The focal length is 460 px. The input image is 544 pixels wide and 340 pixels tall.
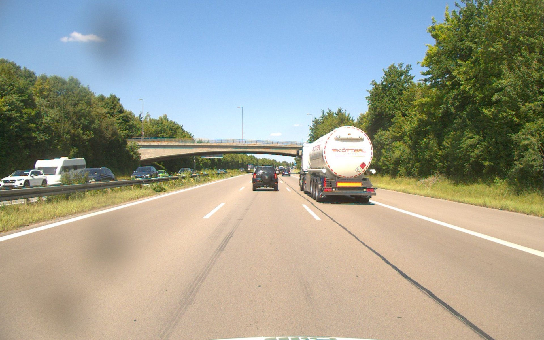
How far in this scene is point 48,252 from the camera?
8.09 meters

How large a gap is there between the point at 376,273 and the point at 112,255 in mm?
4493

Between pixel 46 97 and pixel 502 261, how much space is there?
69430 mm

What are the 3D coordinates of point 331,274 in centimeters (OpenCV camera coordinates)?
(80, 148, 663)

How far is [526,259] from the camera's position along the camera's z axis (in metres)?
7.96

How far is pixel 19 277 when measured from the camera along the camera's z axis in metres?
6.36

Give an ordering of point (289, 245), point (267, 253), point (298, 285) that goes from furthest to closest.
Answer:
point (289, 245) > point (267, 253) > point (298, 285)

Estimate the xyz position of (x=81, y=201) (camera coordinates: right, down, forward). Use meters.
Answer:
(-7.26, 1.21, 17.07)

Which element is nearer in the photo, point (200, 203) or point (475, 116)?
point (200, 203)

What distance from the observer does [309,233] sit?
429 inches

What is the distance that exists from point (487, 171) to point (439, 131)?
7973 mm

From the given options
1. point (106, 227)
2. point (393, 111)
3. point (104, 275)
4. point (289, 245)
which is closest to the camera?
point (104, 275)

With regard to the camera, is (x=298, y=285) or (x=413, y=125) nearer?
(x=298, y=285)

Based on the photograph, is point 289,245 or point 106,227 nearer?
point 289,245

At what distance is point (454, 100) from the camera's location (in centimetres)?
3498

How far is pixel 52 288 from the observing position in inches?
224

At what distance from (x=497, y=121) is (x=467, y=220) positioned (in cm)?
1625

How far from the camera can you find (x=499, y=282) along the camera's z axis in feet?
20.6

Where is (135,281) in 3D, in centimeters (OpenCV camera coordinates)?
(-190, 146, 613)

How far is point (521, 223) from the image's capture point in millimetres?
13607

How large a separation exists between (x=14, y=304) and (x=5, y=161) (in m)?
55.4

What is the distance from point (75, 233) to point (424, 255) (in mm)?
7517

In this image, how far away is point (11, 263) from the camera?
7.16 meters
